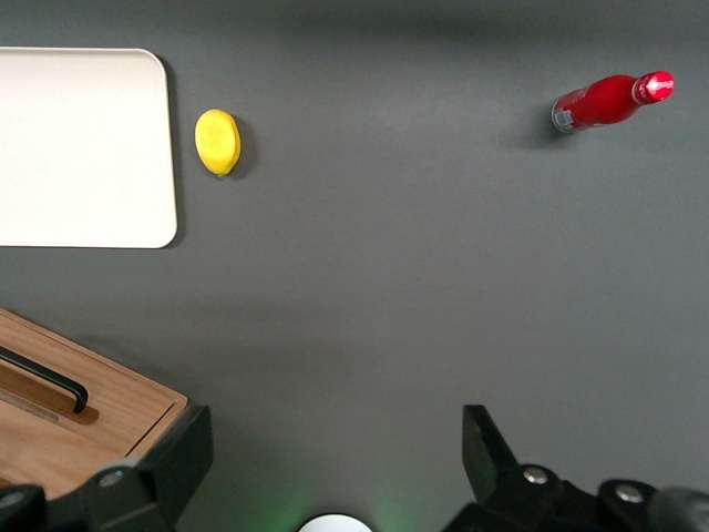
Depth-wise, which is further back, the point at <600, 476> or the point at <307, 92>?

the point at <600, 476>

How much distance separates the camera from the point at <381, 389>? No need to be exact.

approx. 67 cm

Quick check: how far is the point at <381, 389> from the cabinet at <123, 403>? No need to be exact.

approx. 38 cm

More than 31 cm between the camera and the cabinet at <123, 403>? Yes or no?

yes

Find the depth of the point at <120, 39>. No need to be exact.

approx. 57 cm

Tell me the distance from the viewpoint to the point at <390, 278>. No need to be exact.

approx. 64 cm

